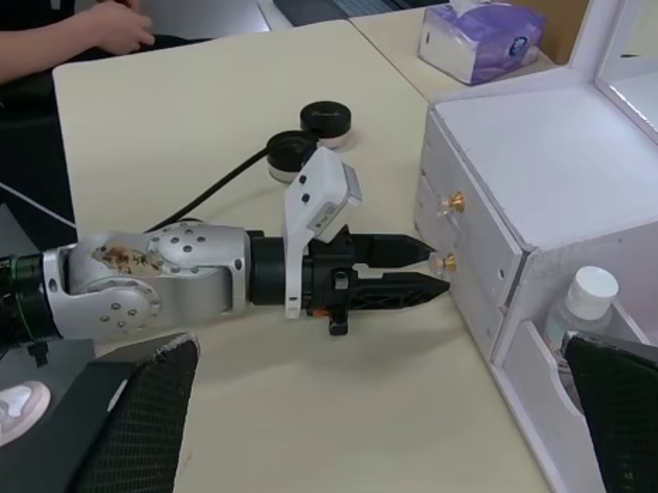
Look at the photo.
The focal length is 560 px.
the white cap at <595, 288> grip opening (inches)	0.8
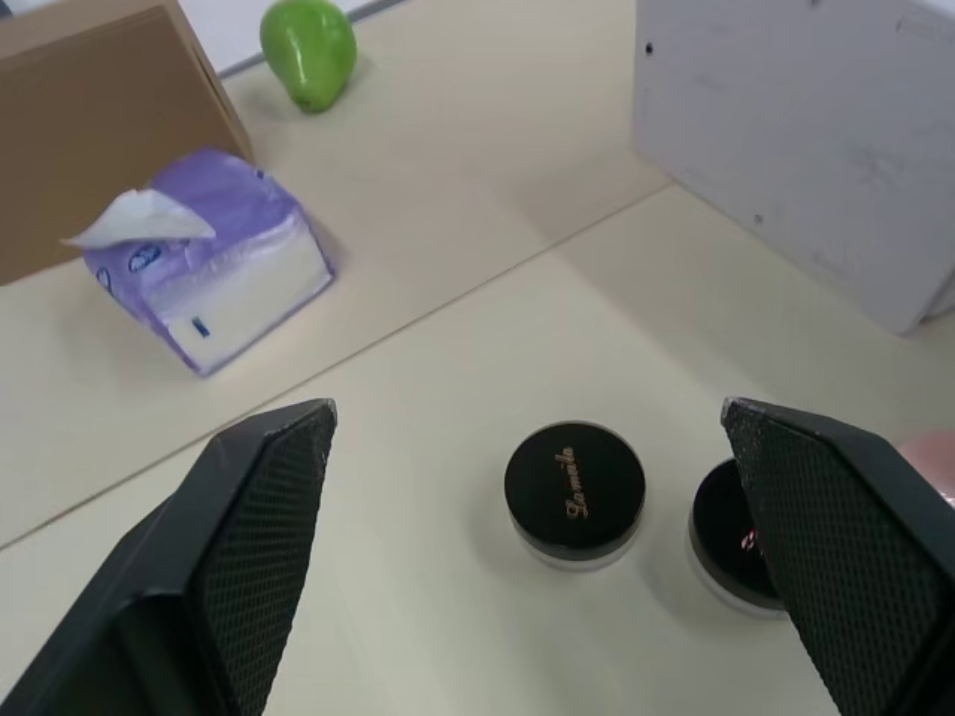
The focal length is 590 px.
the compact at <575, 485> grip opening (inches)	1.9
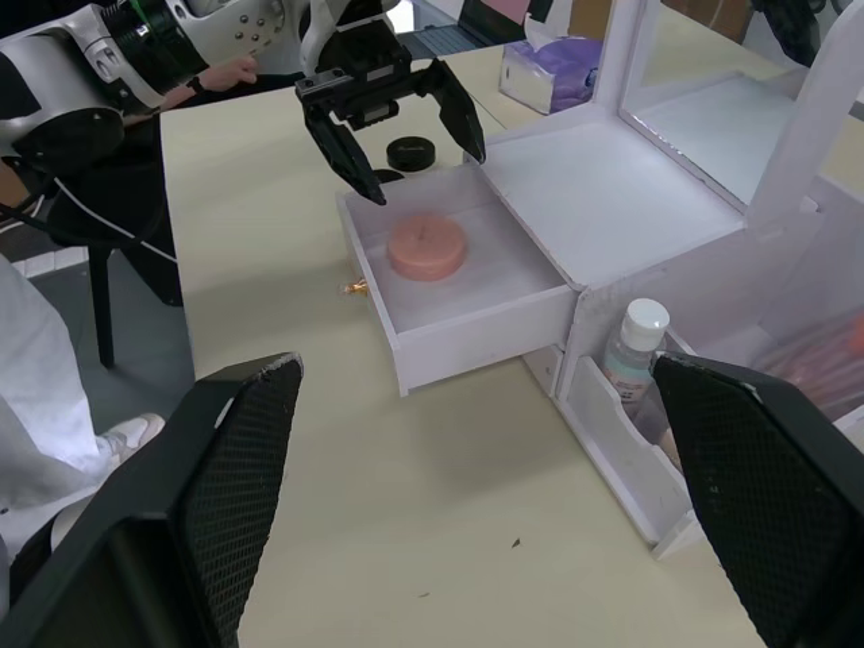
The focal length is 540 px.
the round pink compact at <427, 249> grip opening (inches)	2.1
